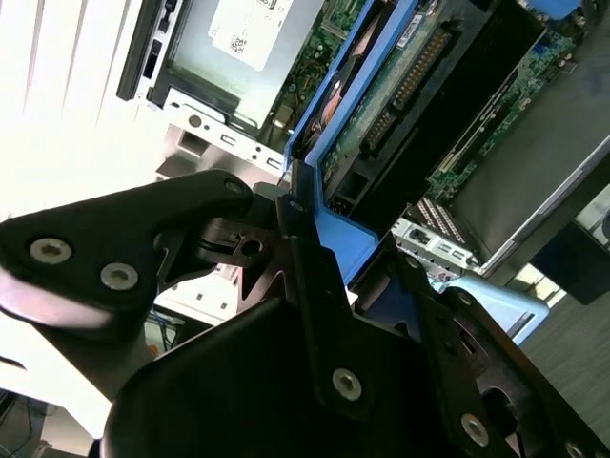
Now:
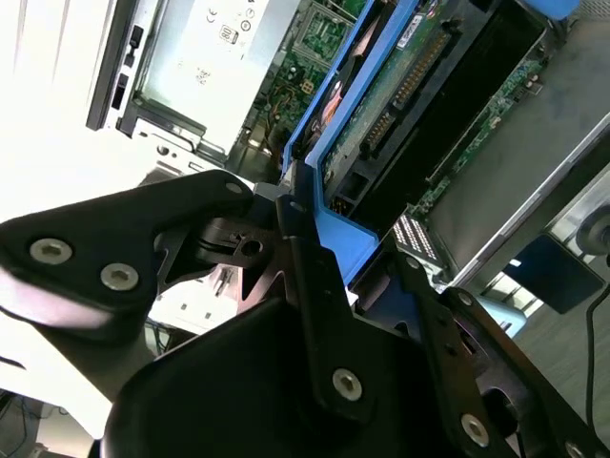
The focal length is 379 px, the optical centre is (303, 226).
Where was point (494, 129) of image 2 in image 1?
[523, 111]
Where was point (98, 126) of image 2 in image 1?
[129, 96]
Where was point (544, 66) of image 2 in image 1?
[578, 44]
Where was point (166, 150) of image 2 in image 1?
[198, 121]
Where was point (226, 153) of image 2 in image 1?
[258, 126]
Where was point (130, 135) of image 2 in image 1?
[161, 106]
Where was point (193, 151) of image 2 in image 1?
[225, 123]
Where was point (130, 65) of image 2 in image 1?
[164, 30]
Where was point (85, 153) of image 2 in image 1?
[103, 136]
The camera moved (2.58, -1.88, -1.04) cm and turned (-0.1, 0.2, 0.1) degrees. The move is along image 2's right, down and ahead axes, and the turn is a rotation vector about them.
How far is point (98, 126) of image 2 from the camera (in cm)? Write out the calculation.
Same point in image 1: (129, 96)
Lens distortion: small
With the camera's turn undone = (129, 96) rotated by (0.1, -0.2, -0.1) degrees = (127, 95)
Disparity in y = 95 - 126 = -31 px
Pixels from centre = 95 - 226 = -131 px
Depth = (focal length · move down - pixels from centre · move ahead) / disparity = (379 · (-1.88) - (-131) · (-1.04)) / (-31) = (-712.52 - 136.24) / (-31) = -848.76 / (-31) = 27.4 cm
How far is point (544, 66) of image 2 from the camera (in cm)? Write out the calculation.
Same point in image 1: (578, 44)
Lens distortion: small
With the camera's turn undone = (578, 44) rotated by (0.1, -0.2, -0.1) degrees = (576, 43)
Disparity in x = 576 - 544 = 32 px
Pixels from centre = 576 - 303 = 273 px
Depth = (focal length · move right - pixels from centre · move ahead) / disparity = (379 · 2.58 - 273 · (-1.04)) / 32 = (977.82 - (-283.92)) / 32 = 1261.74 / 32 = 39.4 cm
